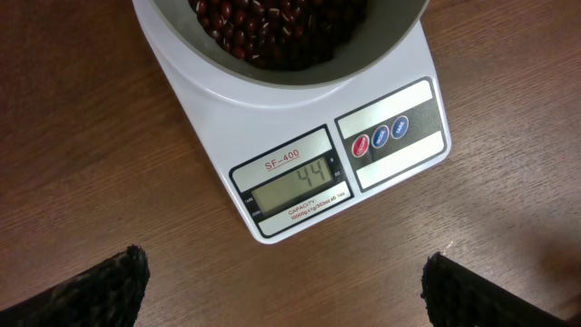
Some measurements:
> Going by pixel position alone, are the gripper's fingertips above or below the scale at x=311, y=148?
below
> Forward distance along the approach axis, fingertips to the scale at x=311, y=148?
10.3 cm
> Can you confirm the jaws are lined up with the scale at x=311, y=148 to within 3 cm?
yes
